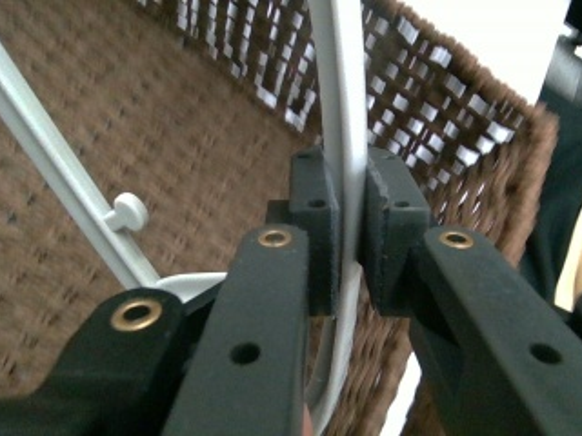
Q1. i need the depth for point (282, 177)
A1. 0.249m.

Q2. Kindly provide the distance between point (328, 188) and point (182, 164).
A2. 0.161m.

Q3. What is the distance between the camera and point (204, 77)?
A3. 0.258m.

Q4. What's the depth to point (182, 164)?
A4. 0.235m.

